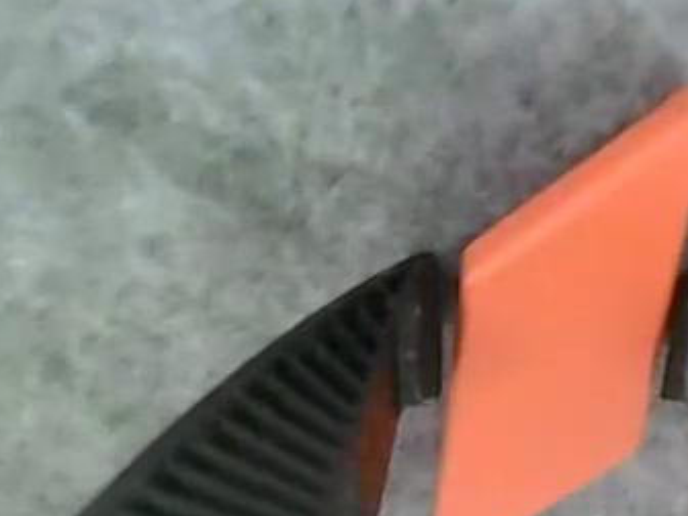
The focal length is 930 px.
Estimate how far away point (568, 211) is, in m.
0.120
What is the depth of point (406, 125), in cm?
12.6
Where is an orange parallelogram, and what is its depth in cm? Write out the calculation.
Position in the image: (566, 285)
Endpoints: (460, 306), (658, 349)
Size in the image = sqrt((658 - 460)**2 + (349 - 306)**2) = 203 px
Actual size ~ 2.7 cm
Depth = focal length * actual size / size in the image = 930 * 2.7 / 203 = 12.4 cm
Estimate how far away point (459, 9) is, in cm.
12.0
